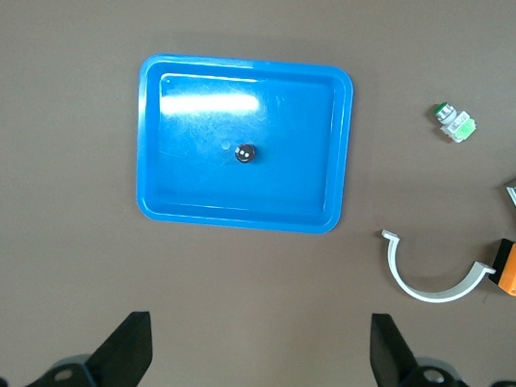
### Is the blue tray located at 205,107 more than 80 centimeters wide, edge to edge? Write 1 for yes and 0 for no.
0

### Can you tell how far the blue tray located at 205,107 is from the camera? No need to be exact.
61 centimeters

